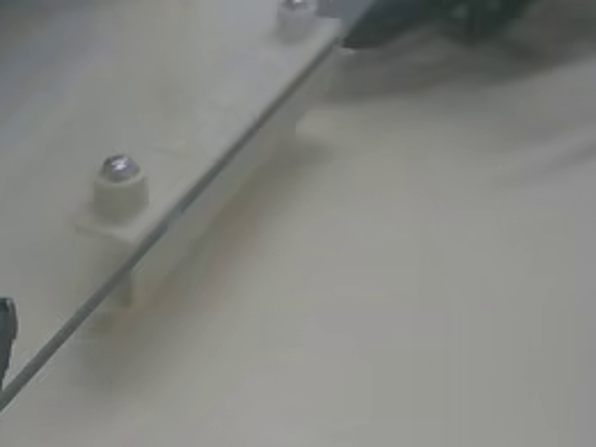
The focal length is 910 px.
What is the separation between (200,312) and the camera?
0.230 metres

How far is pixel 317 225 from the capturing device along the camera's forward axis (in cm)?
26.2

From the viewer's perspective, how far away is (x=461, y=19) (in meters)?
0.361

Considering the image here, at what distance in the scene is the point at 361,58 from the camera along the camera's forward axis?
1.114 ft

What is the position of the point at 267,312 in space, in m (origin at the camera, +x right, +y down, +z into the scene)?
(-0.008, 0.023, 0.233)

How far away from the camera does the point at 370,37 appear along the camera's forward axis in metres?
0.344

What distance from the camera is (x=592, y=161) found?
1.009 ft

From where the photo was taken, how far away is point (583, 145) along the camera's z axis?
1.029 feet

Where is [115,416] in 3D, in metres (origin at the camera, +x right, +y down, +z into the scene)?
(-0.042, 0.045, 0.205)

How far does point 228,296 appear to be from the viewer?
0.235 metres

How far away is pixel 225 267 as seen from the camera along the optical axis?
24.3 centimetres
